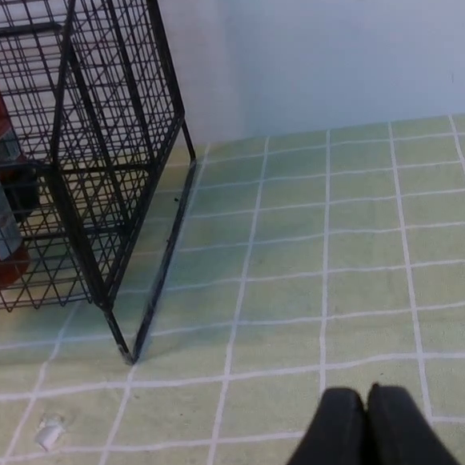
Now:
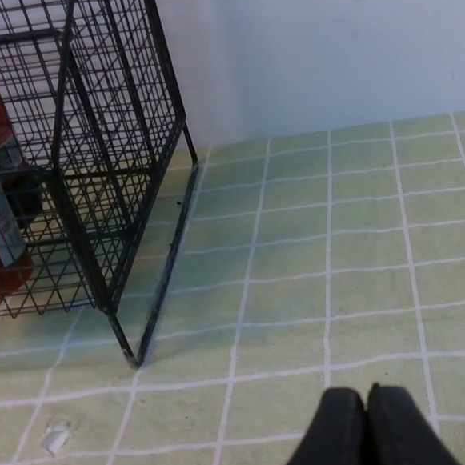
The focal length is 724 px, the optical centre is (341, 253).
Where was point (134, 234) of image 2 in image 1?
[132, 230]
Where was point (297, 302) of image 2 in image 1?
[293, 301]
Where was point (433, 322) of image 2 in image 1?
[429, 324]
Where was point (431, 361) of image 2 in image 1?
[427, 362]
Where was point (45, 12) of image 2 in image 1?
[46, 5]
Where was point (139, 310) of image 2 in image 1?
[135, 306]
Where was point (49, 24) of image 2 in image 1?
[49, 18]
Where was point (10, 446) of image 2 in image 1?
[4, 440]
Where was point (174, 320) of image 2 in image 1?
[169, 317]
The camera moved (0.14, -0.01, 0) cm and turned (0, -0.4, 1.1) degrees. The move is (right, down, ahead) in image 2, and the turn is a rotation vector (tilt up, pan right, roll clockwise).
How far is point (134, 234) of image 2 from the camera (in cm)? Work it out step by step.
Match in image 1: (132, 230)
Lens distortion: small
Without the rotation = (132, 230) rotated by (0, 0.4, -1.1) degrees = (137, 234)
Parallax in x = 137 - 134 = 3 px, too small to triangulate
Depth by eye ~ 41.3 cm
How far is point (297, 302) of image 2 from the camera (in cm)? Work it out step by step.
Match in image 1: (293, 301)
Lens distortion: small
Without the rotation = (293, 301) rotated by (0, 0.4, -1.1) degrees = (299, 302)
Parallax in x = 299 - 297 = 2 px, too small to triangulate
Depth by eye ~ 40.2 cm
